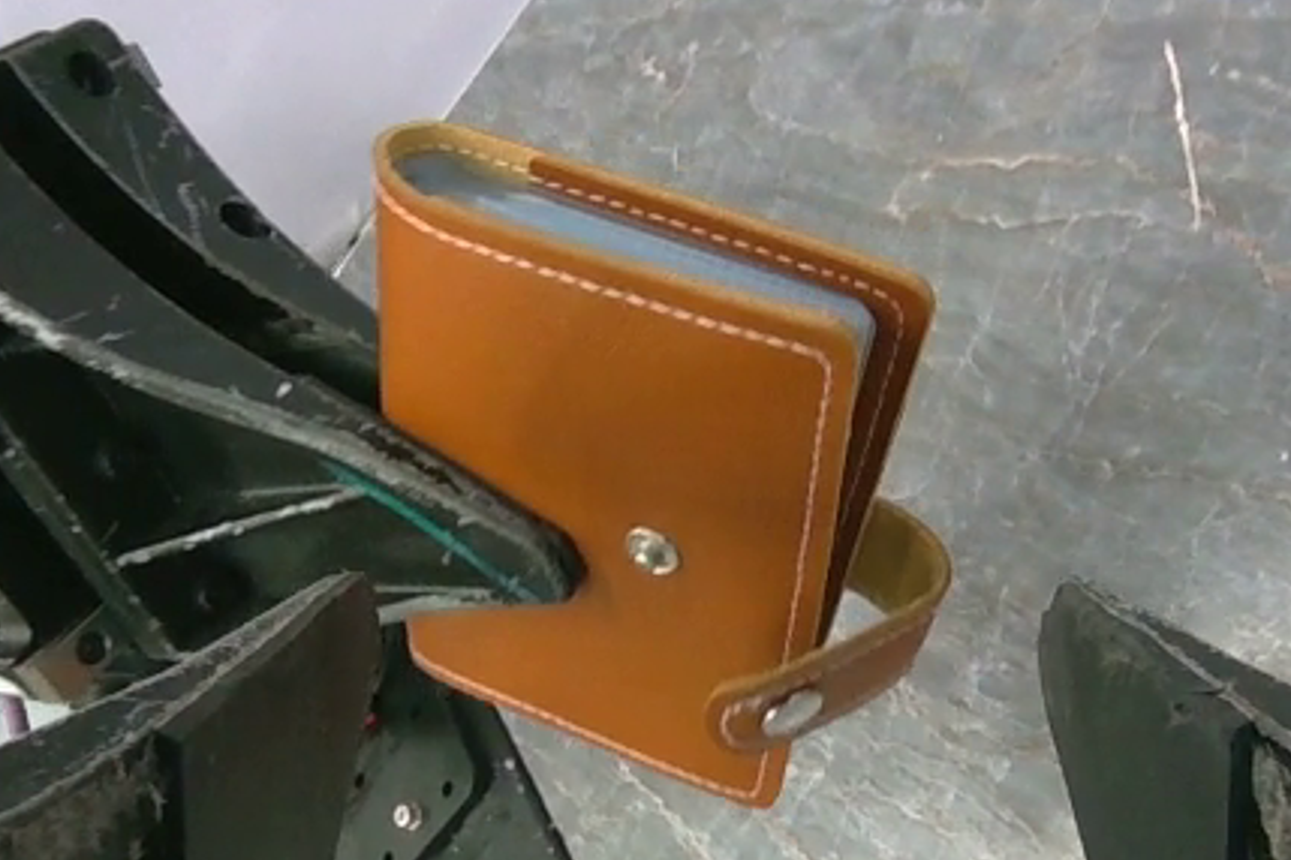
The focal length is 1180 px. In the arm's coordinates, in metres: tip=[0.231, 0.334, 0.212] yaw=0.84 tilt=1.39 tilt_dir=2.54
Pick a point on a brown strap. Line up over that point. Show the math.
Brown strap: at (901, 566)
Going straight down, the gripper lands at: (845, 666)
Offset right in the picture ≈ 0.004 m
Offset up in the picture ≈ 0.020 m
Picture right, in the arm's axes = (cos(yaw), sin(yaw)) = (cos(0.84), sin(0.84)) = (0.667, 0.745)
Picture up, in the arm's axes = (-sin(yaw), cos(yaw)) = (-0.745, 0.667)
Move = offset right * picture right + offset up * picture up = 0.004 * (0.667, 0.745) + 0.020 * (-0.745, 0.667) = (-0.012, 0.016) m
New position = tip + move = (0.231, 0.334) + (-0.012, 0.016) = (0.219, 0.350) m
Distance to move = sqrt((-0.012)^2 + 0.016^2) = 0.02000 m
Lined up before the move (within 0.02 m)? 0.02000 >= 0.02, so no
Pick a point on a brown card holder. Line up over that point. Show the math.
Brown card holder: at (675, 371)
Going straight down, the gripper lands at: (845, 666)
Offset right in the picture ≈ 0.005 m (as if seen from straight overhead; perspective puts the point's pixel left of the landing spot)
Offset up in the picture ≈ 0.027 m
Picture right, in the arm's axes = (cos(yaw), sin(yaw)) = (cos(0.84), sin(0.84)) = (0.667, 0.745)
Picture up, in the arm's axes = (-sin(yaw), cos(yaw)) = (-0.745, 0.667)
Move = offset right * picture right + offset up * picture up = 0.005 * (0.667, 0.745) + 0.027 * (-0.745, 0.667) = (-0.017, 0.022) m
New position = tip + move = (0.231, 0.334) + (-0.017, 0.022) = (0.214, 0.356) m
Distance to move = sqrt((-0.017)^2 + 0.022^2) = 0.028 m
Lined up before the move (within 0.02 m)? 0.028 >= 0.02, so no
